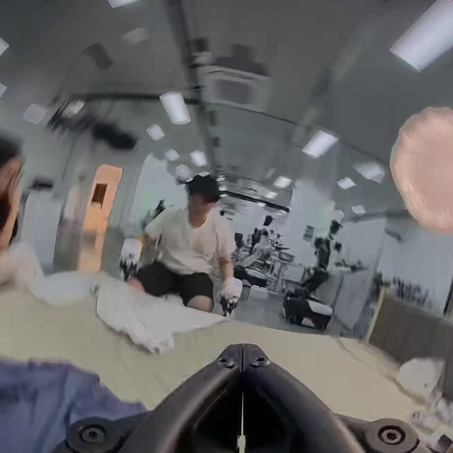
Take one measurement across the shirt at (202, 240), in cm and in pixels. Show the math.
Real size ≈ 50.9 cm
Endpoints: (159, 242), (233, 239)
Apparent size = √((233 - 159)² + (242 - 239)²) = 74 px
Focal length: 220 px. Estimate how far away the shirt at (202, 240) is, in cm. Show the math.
Distance from the camera = focal length × real size / apparent size = 220 × 50.9 / 74 = 151.3 cm
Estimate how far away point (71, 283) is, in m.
0.784
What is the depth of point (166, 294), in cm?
133.2
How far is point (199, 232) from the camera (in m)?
1.422
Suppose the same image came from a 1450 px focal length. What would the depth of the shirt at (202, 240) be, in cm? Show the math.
Distance from the camera = focal length × real size / apparent size = 1450 × 50.9 / 74 = 997.4 cm
